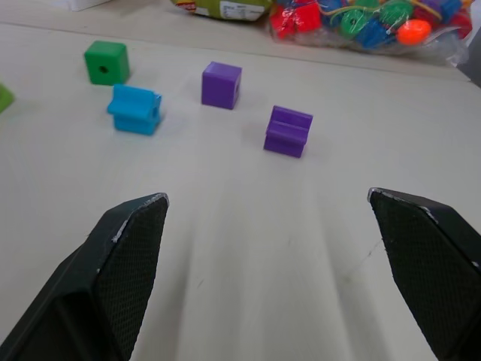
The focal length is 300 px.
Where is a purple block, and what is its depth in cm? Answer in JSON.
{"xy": [221, 78], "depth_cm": 24.0}
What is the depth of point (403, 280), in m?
0.083
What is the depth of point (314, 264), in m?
0.151
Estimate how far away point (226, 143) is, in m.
0.220
